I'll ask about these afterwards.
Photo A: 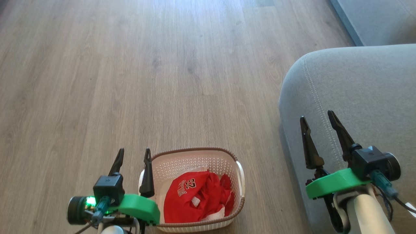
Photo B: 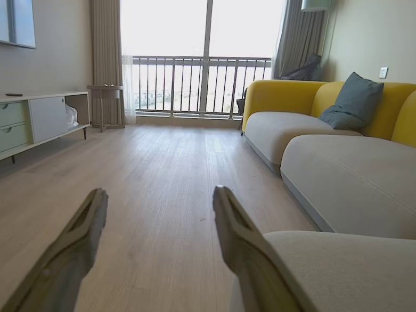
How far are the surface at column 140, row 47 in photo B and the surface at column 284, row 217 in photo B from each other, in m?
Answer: The distance is about 2.96 m.
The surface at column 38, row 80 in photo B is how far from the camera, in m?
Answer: Around 2.10 m.
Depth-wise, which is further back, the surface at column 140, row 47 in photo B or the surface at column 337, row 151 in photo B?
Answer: The surface at column 140, row 47 in photo B sits farther back.
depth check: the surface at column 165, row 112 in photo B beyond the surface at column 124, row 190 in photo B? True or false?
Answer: True.
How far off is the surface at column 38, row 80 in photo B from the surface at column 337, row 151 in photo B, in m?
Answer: It comes to 2.30 m.
